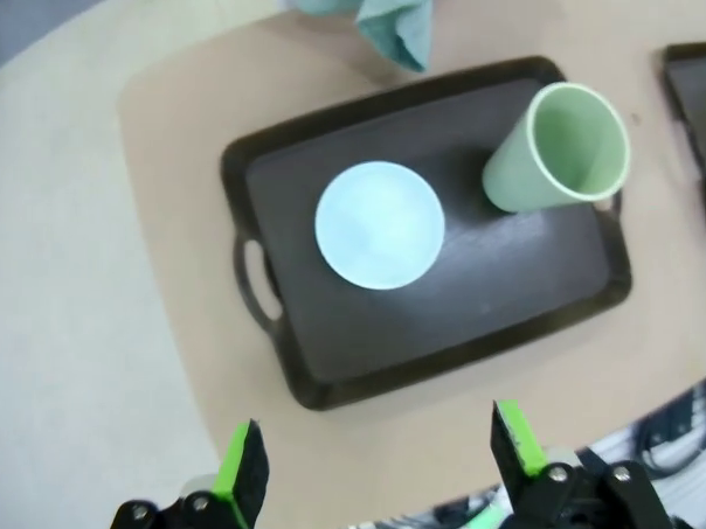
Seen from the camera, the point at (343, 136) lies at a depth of 0.431 metres.
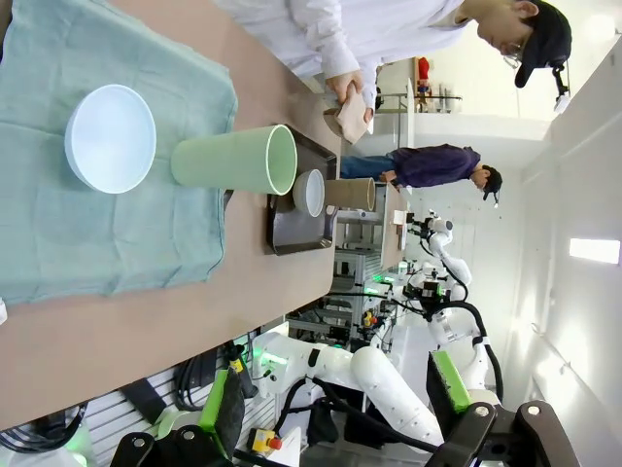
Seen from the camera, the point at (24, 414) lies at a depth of 0.268 metres.
